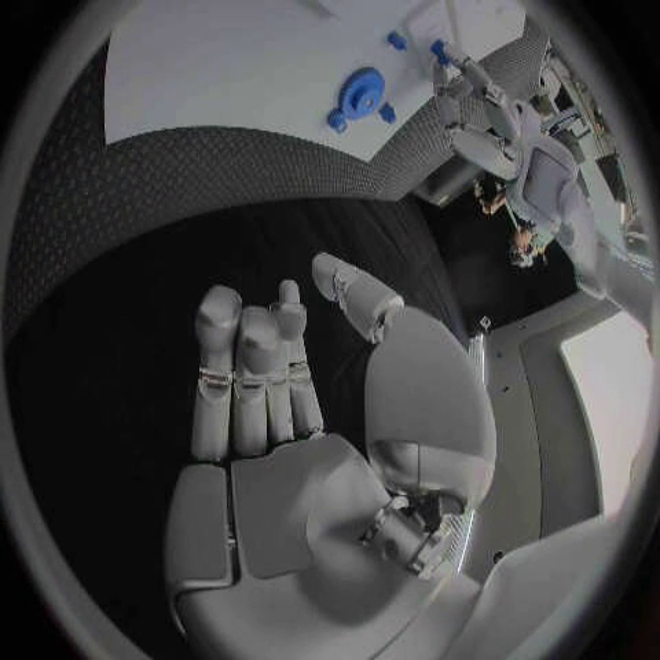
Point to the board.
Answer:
(234, 62)

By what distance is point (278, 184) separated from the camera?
24.5 centimetres

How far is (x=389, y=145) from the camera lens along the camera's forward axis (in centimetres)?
28.7

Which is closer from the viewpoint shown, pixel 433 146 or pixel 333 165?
pixel 333 165

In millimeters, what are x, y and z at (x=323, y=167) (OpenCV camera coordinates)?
(0, -218, 265)

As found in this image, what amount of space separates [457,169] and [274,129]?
1475mm

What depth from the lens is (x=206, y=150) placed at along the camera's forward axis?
12.7 cm

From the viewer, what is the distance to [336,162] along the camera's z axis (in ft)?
0.889

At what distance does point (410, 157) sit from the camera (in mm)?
368

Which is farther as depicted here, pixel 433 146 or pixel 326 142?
pixel 433 146

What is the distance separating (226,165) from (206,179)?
0.082 feet

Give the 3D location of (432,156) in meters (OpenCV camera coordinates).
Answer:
(0.324, -0.416, 0.404)

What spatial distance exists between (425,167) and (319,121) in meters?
0.500

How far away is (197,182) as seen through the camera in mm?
149

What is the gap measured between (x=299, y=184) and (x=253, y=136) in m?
0.134

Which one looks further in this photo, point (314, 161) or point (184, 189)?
point (314, 161)

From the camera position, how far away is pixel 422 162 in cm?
42.8

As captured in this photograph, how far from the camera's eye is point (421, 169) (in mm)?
470
